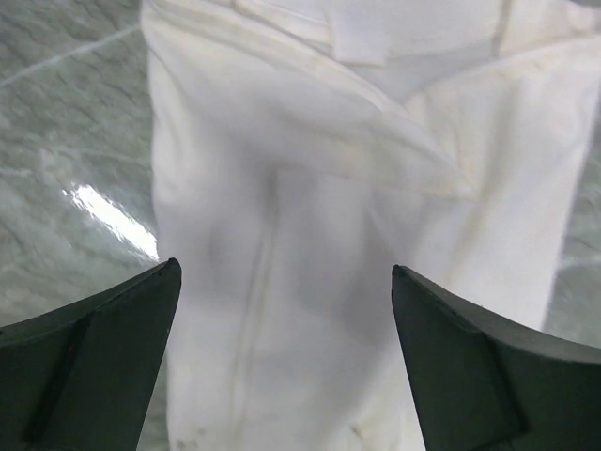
| the cream-white cloth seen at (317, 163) sideways correction | Right 1.5 centimetres |
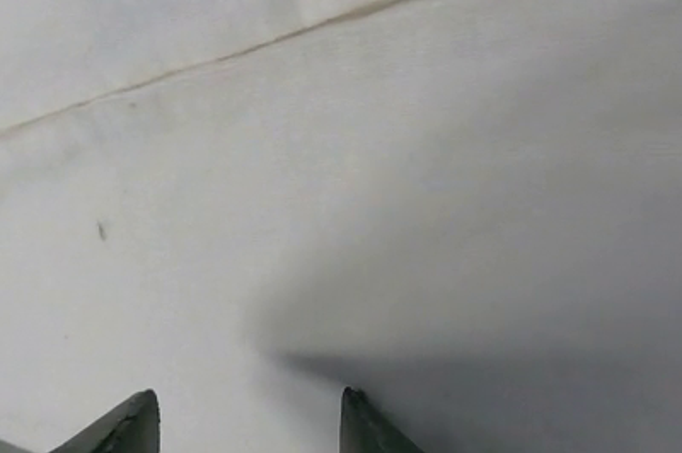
| the cream-white cloth seen at (473, 172) sideways correction | Right 3.8 centimetres |
